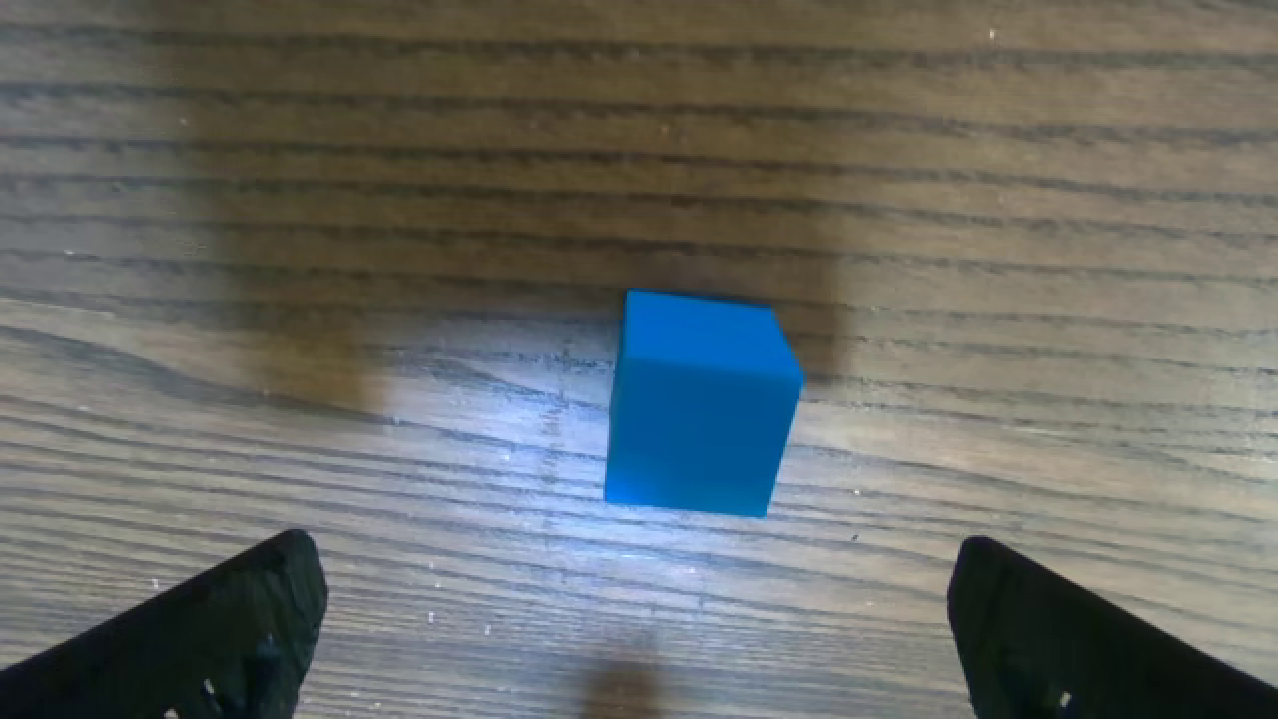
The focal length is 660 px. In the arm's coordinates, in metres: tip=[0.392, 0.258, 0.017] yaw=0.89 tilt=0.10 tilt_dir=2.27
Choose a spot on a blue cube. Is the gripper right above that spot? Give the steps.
Blue cube: pixel (697, 400)
Where the gripper would land: (637, 454)
Gap right in the picture ≈ 0.008 m
Gap up in the picture ≈ 0.026 m
Picture right, in the arm's axes = (cos(yaw), sin(yaw)) = (cos(0.89), sin(0.89)) = (0.629, 0.777)
Picture up, in the arm's axes = (-sin(yaw), cos(yaw)) = (-0.777, 0.629)
Move = gap right × picture right + gap up × picture up = 0.008 × (0.629, 0.777) + 0.026 × (-0.777, 0.629) = (-0.015, 0.023) m
Goal = tip + move = (0.392, 0.258) + (-0.015, 0.023) = (0.377, 0.281) m
Distance to move = √((-0.015)² + 0.023²) = 0.027 m
Lined up (within 0.02 m)? 0.027 ≥ 0.02, so no
